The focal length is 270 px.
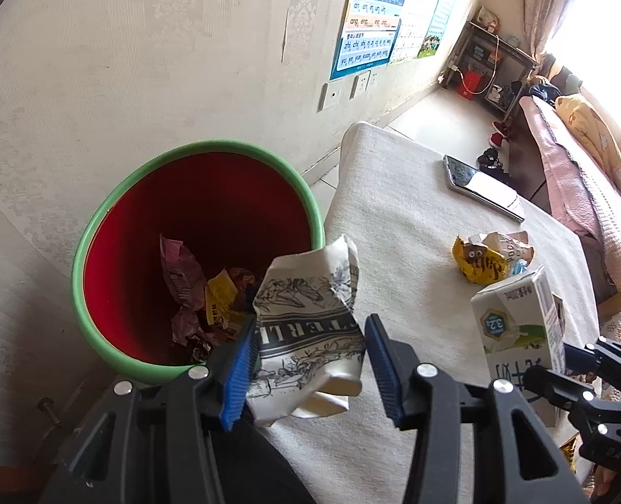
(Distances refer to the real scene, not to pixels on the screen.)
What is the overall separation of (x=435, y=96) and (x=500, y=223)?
6.169ft

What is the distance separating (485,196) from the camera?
13.10 inches

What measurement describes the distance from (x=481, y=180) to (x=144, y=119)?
51.0 cm

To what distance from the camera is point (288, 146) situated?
65.0 centimetres

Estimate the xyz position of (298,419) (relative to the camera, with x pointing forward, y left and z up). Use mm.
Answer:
(174, 9, -128)

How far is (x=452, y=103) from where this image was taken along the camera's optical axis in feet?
5.409

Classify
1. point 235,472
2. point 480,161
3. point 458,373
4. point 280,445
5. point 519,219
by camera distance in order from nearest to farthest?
point 235,472
point 280,445
point 458,373
point 519,219
point 480,161

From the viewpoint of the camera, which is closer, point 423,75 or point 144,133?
point 144,133

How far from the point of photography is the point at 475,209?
1.069 feet

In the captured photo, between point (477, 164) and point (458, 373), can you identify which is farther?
point (477, 164)

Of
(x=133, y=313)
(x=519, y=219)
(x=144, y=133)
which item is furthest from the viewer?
(x=519, y=219)

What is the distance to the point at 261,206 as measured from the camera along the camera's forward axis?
11.80 inches

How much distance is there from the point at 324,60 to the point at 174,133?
40.2 cm

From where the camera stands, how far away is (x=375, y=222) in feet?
0.925

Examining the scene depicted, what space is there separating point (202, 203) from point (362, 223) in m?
0.197

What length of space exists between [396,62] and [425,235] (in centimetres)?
94.6

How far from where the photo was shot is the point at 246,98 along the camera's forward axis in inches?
16.50

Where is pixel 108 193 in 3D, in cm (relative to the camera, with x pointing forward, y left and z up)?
(29.7, 29.2, 8.5)

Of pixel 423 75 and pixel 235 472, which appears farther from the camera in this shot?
pixel 423 75

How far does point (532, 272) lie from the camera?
12.1 cm

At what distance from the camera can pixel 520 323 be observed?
0.394ft

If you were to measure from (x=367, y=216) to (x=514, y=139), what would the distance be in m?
1.867

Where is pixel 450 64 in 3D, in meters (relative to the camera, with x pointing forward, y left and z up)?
(1.615, -1.185, 1.604)
